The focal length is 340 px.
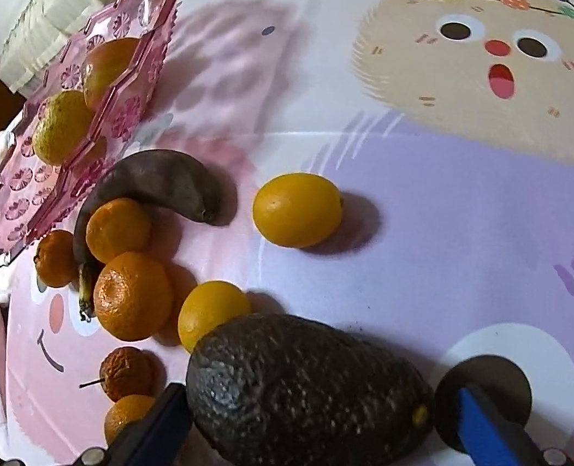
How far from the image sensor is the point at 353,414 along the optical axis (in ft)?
0.265

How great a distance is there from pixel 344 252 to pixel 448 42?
0.135m

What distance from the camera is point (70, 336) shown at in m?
0.218

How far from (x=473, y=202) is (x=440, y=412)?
8.6cm

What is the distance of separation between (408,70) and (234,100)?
10.6 cm

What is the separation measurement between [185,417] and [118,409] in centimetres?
5.8

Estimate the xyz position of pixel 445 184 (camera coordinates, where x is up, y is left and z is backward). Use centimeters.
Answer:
(2.2, -6.6, -12.9)

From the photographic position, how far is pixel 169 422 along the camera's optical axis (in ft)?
0.302

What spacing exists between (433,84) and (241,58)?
0.134 meters

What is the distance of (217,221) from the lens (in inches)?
6.88

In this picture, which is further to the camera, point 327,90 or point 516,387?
point 327,90

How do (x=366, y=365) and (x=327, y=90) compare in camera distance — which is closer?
(x=366, y=365)

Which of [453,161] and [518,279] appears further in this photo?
[453,161]

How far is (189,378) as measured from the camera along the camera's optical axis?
0.102 m

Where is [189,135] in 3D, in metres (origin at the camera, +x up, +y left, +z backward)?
(0.066, 0.064, -0.209)

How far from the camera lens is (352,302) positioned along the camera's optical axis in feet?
0.431

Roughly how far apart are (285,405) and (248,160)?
5.13 inches

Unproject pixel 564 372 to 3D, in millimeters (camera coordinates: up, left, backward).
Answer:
(-48, -105, -85)

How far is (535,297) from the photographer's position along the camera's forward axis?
0.328 ft

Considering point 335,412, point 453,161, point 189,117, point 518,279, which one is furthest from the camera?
point 189,117

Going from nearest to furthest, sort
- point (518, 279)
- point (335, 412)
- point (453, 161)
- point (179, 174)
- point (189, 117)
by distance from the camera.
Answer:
point (335, 412), point (518, 279), point (453, 161), point (179, 174), point (189, 117)

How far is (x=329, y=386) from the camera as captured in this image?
84 millimetres

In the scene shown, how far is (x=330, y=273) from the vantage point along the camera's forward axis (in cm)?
13.9
